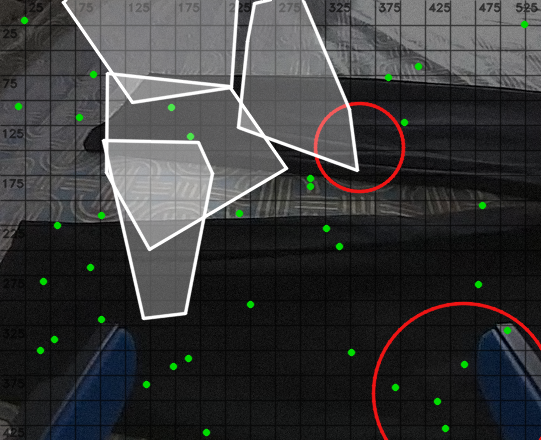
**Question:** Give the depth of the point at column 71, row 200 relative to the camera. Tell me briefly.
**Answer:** About 36.0 centimeters.

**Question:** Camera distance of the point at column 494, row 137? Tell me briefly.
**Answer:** Depth: 39.7 centimeters.

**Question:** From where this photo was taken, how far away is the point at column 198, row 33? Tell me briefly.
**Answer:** About 62.6 centimeters from the camera.

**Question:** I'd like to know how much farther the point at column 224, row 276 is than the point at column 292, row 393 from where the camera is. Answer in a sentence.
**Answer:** The gap is 6.1 centimeters.

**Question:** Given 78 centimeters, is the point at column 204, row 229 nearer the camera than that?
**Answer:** Yes

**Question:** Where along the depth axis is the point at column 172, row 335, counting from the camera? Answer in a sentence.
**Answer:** The camera is 25.6 centimeters from the point at column 172, row 335.

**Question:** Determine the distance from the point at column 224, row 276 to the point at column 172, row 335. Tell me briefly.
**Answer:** approx 5.0 centimeters

